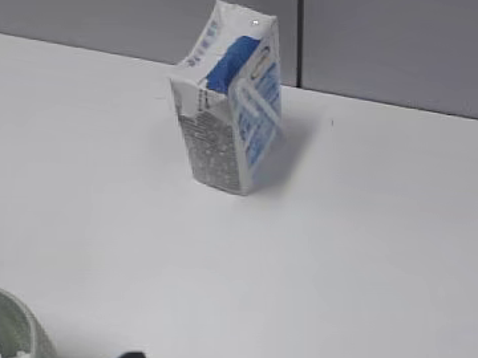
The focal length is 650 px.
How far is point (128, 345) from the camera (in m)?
0.388
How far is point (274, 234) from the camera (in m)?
0.421
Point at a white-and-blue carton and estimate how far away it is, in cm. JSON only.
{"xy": [231, 101], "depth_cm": 35.2}
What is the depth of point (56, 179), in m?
0.434
